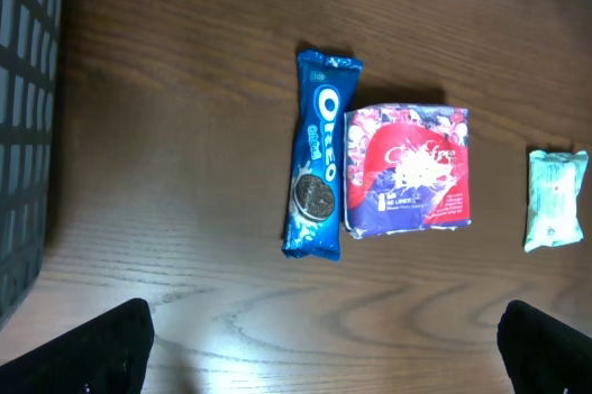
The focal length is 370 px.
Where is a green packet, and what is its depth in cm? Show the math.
Position in the image: (558, 168)
Edge pixels: (554, 246), (559, 153)
Span in pixels = √((559 − 554)² + (246 − 153)²) = 93 px
Physical span ≈ 12.2 cm
Distance from the camera = focal length × physical span ÷ span in pixels = 370 × 12.2 ÷ 93 = 48.5 cm
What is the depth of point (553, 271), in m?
0.500
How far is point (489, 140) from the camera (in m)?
0.441
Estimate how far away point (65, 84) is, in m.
0.294
